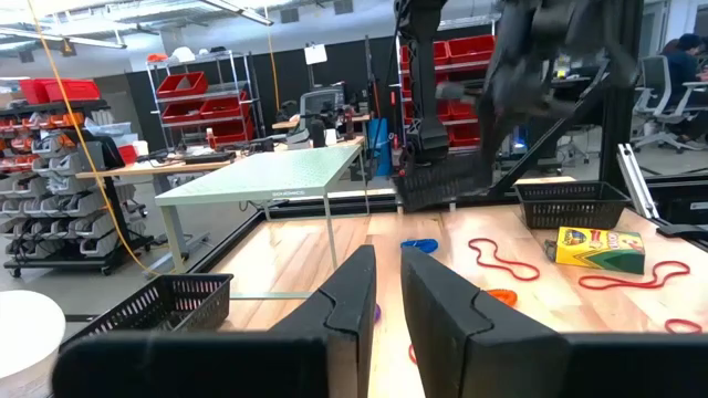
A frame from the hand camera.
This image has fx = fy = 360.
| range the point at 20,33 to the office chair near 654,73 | 21 feet |
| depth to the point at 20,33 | 12 feet |
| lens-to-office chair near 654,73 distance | 12 feet |
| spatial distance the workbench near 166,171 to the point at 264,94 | 8 feet |
